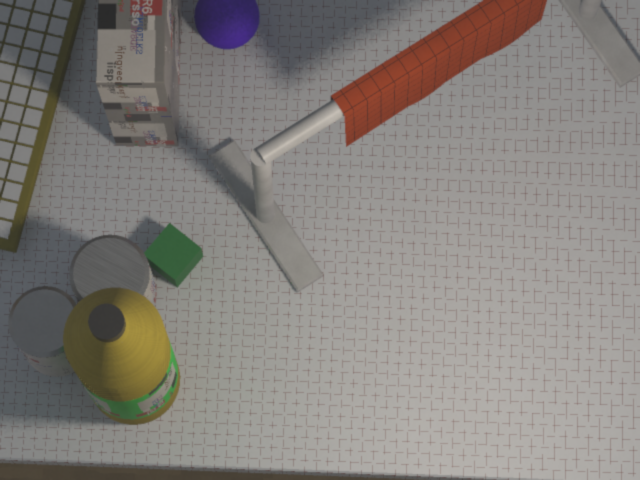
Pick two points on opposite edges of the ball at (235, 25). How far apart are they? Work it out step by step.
True size ≈ 6.1 cm
Edge pixels: (195, 25), (258, 25)
Apparent size = 258 − 195 = 63 px
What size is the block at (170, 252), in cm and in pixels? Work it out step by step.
True size ≈ 4.6 cm
Edge pixels: (154, 240), (191, 269)
Apparent size = √((191 − 154)² + (269 − 240)²) = 47 px
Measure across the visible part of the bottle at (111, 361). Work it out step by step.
True size ≈ 8.3 cm
Edge pixels: (79, 378), (167, 334)
Apparent size = √((167 − 79)² + (378 − 334)²) = 98 px
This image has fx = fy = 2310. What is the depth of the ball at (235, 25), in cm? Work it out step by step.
Depth = focal length × true size / apparent size = 2310 × 6.1 / 63 = 223.7 cm
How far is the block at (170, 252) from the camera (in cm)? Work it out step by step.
Depth = focal length × true size / apparent size = 2310 × 4.6 / 47 = 226.1 cm
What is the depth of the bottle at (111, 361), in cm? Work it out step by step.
Depth = focal length × true size / apparent size = 2310 × 8.3 / 98 = 195.6 cm
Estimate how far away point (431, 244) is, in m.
2.24
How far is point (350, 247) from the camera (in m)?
2.24
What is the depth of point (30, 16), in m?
2.27
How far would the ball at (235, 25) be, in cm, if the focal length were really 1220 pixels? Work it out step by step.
Depth = focal length × true size / apparent size = 1220 × 6.1 / 63 = 118.1 cm
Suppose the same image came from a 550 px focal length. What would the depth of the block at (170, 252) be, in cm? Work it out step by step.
Depth = focal length × true size / apparent size = 550 × 4.6 / 47 = 53.8 cm
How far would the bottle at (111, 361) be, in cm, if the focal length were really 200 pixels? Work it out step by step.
Depth = focal length × true size / apparent size = 200 × 8.3 / 98 = 16.9 cm
